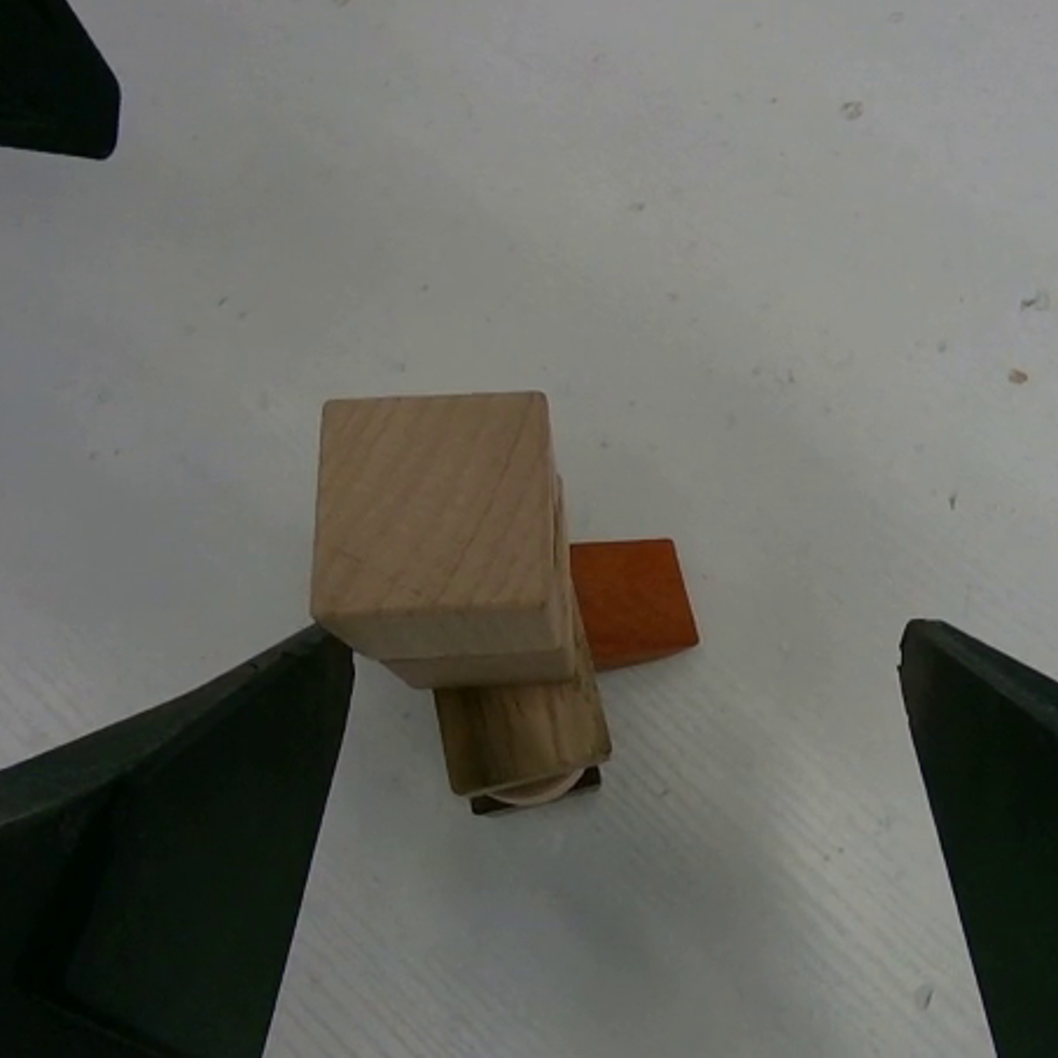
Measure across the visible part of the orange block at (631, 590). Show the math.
Real size ≈ 3.1 cm
Endpoints: (619, 542), (649, 662)
Size in the image = √((649 - 619)² + (662 - 542)²) = 124 px
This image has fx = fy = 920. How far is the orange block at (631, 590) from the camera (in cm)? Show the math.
Distance = focal length × real size / size in the image = 920 × 3.1 / 124 = 23.0 cm
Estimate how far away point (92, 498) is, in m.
0.255
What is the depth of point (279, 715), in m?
0.118
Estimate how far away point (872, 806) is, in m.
0.233
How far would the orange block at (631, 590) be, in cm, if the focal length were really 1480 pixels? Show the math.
Distance = focal length × real size / size in the image = 1480 × 3.1 / 124 = 37.0 cm
